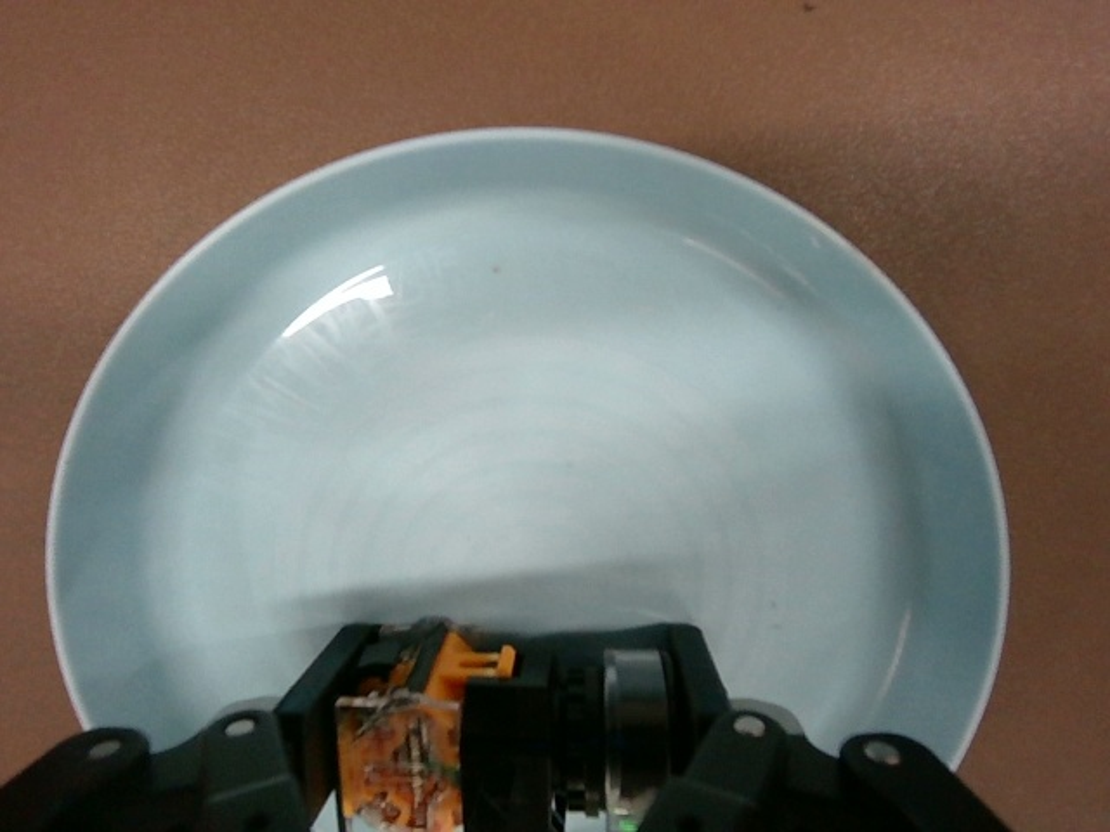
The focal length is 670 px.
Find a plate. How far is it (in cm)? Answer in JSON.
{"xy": [526, 380], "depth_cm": 13.4}
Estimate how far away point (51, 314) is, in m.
0.137
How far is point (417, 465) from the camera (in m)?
0.139
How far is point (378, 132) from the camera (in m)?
0.128
